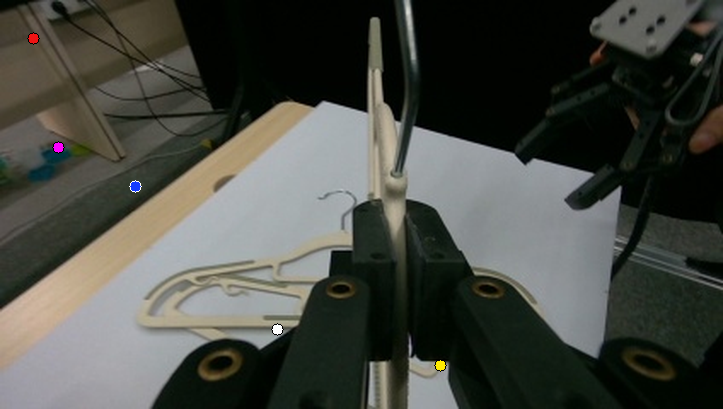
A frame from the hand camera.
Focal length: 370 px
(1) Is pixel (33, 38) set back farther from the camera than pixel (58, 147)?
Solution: no
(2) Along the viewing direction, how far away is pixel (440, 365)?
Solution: about 35 centimeters
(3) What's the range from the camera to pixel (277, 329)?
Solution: about 38 centimeters
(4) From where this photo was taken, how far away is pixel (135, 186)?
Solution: about 146 centimeters
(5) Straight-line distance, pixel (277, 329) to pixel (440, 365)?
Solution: about 17 centimeters
